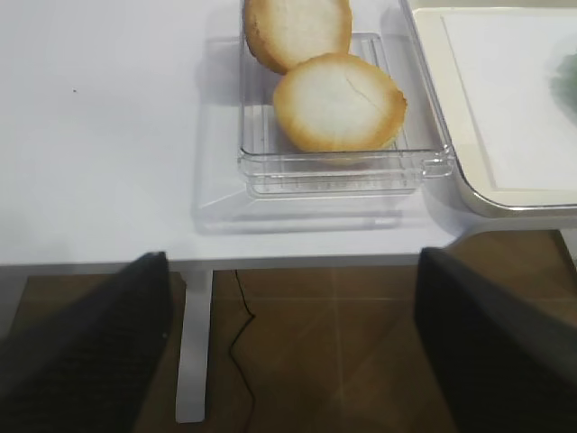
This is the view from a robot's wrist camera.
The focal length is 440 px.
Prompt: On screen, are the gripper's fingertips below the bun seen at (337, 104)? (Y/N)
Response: Y.

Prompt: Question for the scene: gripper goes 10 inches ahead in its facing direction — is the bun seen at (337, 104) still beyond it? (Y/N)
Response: N.

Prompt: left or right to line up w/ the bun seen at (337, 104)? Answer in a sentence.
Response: For alignment with the bun seen at (337, 104), the direction of travel is right.

